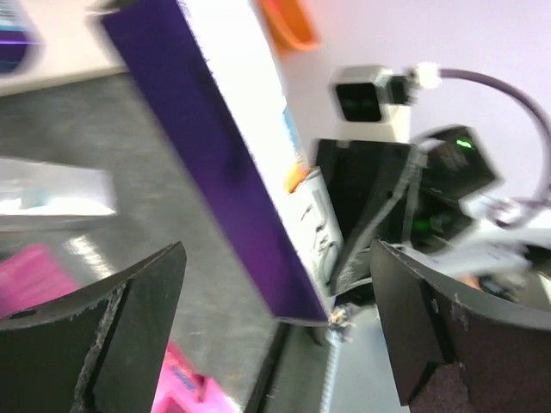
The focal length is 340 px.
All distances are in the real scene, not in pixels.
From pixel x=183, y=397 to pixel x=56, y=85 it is 32.5 centimetres.
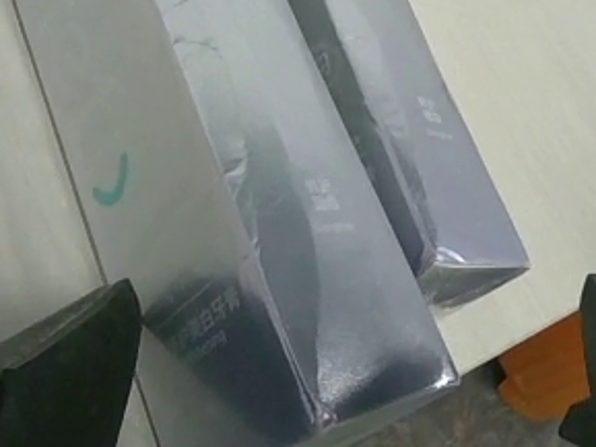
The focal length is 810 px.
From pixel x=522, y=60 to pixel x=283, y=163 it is 21.2 centimetres.
